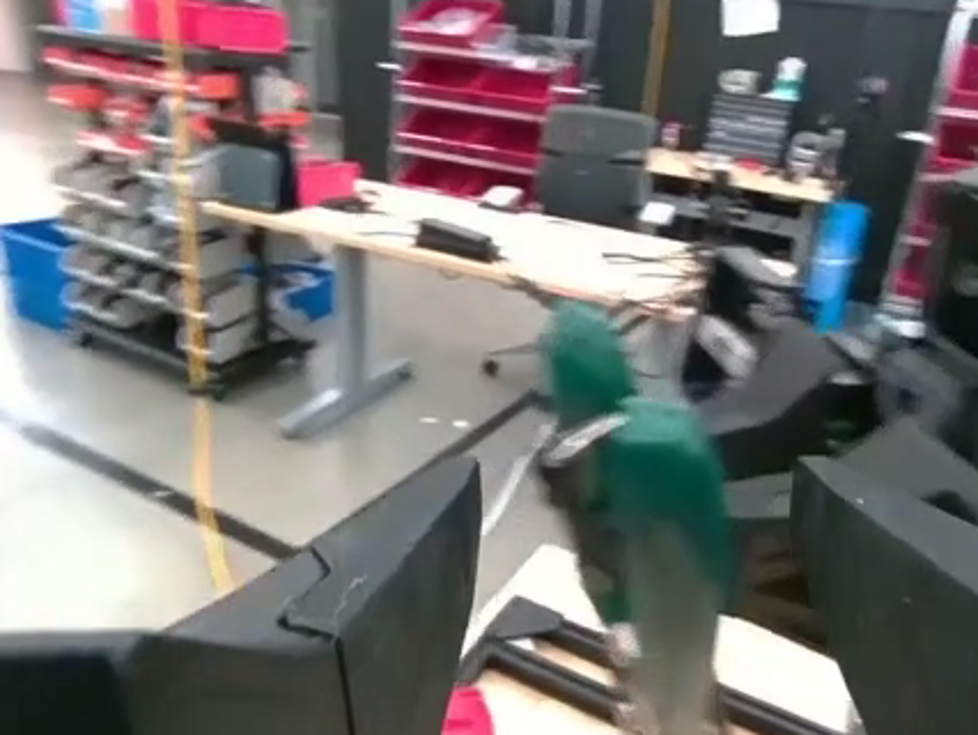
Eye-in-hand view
The green handles at (639, 499) — depth?
Options: 5.0 centimetres | 23.6 centimetres | 51.4 centimetres | 10.8 centimetres
10.8 centimetres
